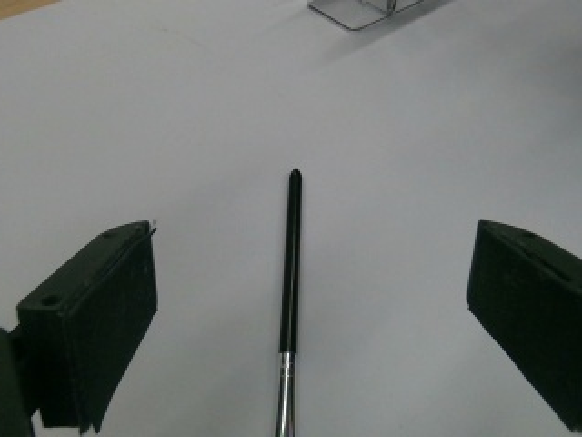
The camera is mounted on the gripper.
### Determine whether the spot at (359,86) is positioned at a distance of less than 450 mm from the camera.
yes

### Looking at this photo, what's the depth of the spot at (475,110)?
264 mm

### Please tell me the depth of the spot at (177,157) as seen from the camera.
228 mm

